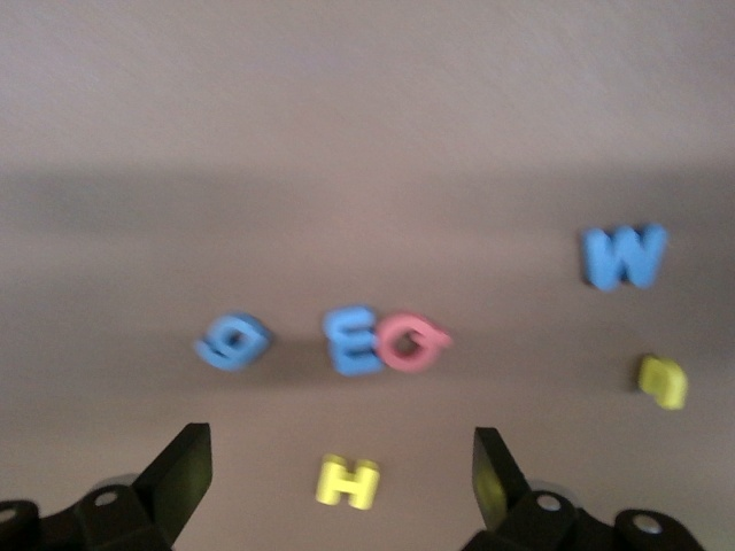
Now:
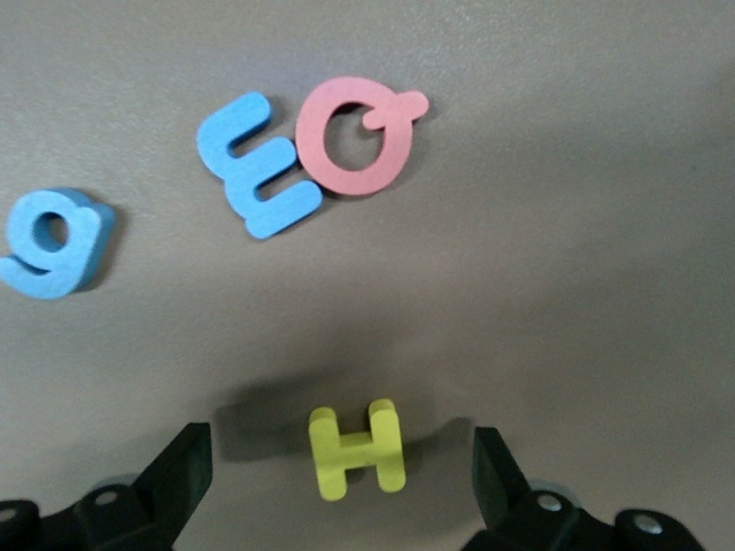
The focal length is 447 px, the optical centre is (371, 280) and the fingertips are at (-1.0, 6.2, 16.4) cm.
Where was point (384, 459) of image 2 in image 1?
[364, 493]
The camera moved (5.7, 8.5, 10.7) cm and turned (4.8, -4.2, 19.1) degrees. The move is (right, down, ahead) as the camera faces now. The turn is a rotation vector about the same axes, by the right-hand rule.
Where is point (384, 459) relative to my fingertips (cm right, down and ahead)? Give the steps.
Match in image 1: (364, 493)
Lens distortion: small
Without the rotation = (364, 493) rotated by (-4.8, 4.2, -19.1) degrees = (477, 526)
Disparity in x = 477 − 384 = 93 px
Pixels from centre = 477 − 371 = 106 px
Depth = (focal length × move right − pixels from centre × move ahead) / disparity = (447 × 5.7 − 106 × 10.7) / 93 = (2547.9 − 1134.2) / 93 = 1413.7 / 93 = 15.2 cm
Right of the camera = (x − centre x) × depth / focal length = (384 − 371) × 15.2 / 447 = 0.4 cm
Down from the camera = (y − centre y) × depth / focal length = (459 − 280) × 15.2 / 447 = 6.1 cm
Offset = (right, down, depth) − fingertips = (0.4, 6.1, 15.2) − (-1.0, 6.2, 16.4) = (1.4, -0.1, -1.2) cm
If I closed now, would that point be between the fingertips? yes
